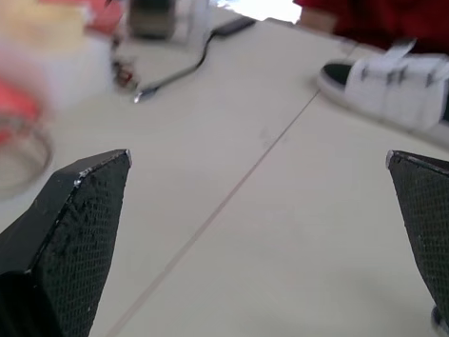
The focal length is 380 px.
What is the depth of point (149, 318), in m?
0.204
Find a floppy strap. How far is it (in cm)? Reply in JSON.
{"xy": [398, 87], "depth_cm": 40.8}
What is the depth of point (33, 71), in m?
0.343
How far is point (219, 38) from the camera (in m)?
0.582
